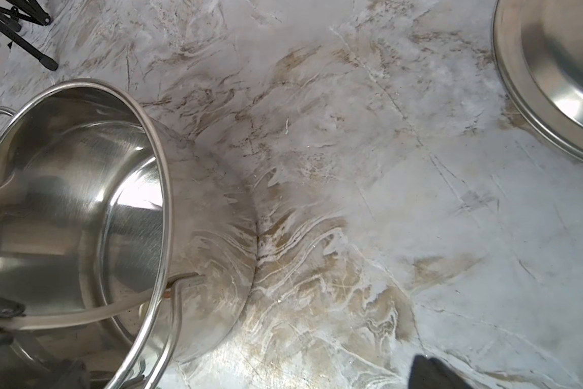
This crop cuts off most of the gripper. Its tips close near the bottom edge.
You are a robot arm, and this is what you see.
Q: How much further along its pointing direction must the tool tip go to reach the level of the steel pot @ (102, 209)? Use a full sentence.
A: The approach depth from the fingertips to the steel pot @ (102, 209) is about 0.332 m.
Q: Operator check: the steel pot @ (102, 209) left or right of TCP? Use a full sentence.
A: Aligning the TCP with the steel pot @ (102, 209) requires a shift to the left.
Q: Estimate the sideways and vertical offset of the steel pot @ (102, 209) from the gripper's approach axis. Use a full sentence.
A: The sideways and vertical offset from the gripper's axis to the steel pot @ (102, 209) is 0.206 m to the left and 0.150 m down.
